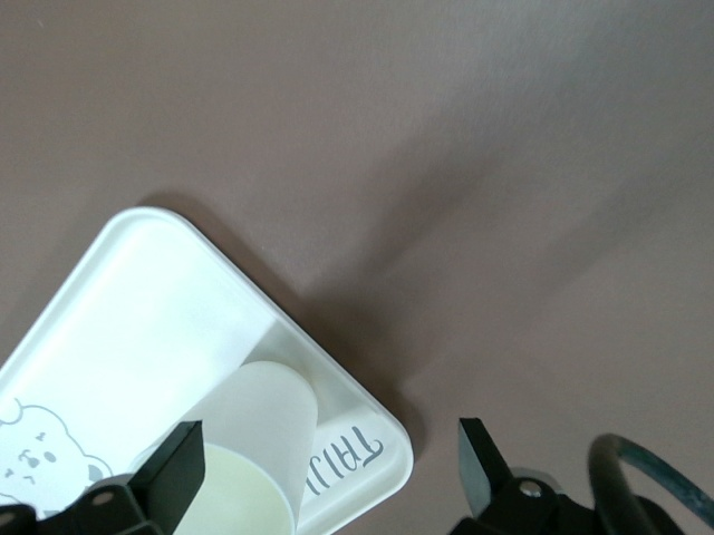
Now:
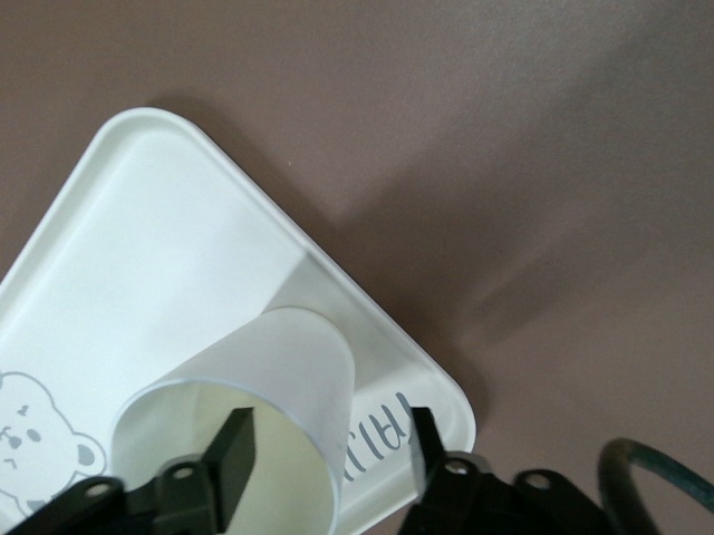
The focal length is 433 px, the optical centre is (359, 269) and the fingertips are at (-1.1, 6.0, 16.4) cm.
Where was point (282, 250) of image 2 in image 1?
[257, 316]
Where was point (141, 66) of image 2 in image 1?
[141, 170]
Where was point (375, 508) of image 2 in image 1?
[337, 517]
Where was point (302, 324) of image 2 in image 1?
[273, 375]
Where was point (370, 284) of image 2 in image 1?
[329, 341]
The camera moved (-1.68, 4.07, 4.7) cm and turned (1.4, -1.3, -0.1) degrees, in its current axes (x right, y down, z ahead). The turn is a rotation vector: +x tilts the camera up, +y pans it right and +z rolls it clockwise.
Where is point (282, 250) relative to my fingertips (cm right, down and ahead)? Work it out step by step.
Match in image 1: (257, 316)
Lens distortion: small
Without the rotation = (257, 316) rotated by (-1.4, 1.3, 0.1) degrees = (267, 326)
Shift in y = 326 − 250 = 76 px
Pixels from centre = 326 − 269 = 57 px
Depth = (focal length × move down − pixels from centre × move ahead) ÷ shift = (433 × 4.07 − 57 × 4.7) ÷ 76 = (1762.31 − 267.9) ÷ 76 = 1494.41 ÷ 76 = 19.7 cm
Right of the camera = (x − centre x) × depth ÷ focal length = (282 − 359) × 19.7 ÷ 433 = -3.5 cm
Down from the camera = (y − centre y) × depth ÷ focal length = (250 − 269) × 19.7 ÷ 433 = -0.9 cm
From the fingertips = (right, down, depth) − fingertips = (-3.5, -0.9, 19.7) − (-1.1, 6.0, 16.4) = (-2.4, -6.9, 3.3) cm
Between the fingers? no
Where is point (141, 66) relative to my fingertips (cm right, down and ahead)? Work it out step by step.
Match in image 1: (141, 170)
Lens distortion: small
Without the rotation = (141, 170) rotated by (-1.4, 1.3, 0.1) degrees = (154, 182)
Shift in y = 182 − 66 = 116 px
Pixels from centre = 182 − 269 = -87 px
Depth = (focal length × move down − pixels from centre × move ahead) ÷ shift = (433 × 4.07 − (-87) × 4.7) ÷ 116 = (1762.31 − (-408.9)) ÷ 116 = 2171.21 ÷ 116 = 18.7 cm
Right of the camera ≈ -9.6 cm
Down from the camera ≈ -8.9 cm
From the fingertips = (right, down, depth) − fingertips = (-9.6, -8.9, 18.7) − (-1.1, 6.0, 16.4) = (-8.5, -14.9, 2.3) cm
Between the fingers? no
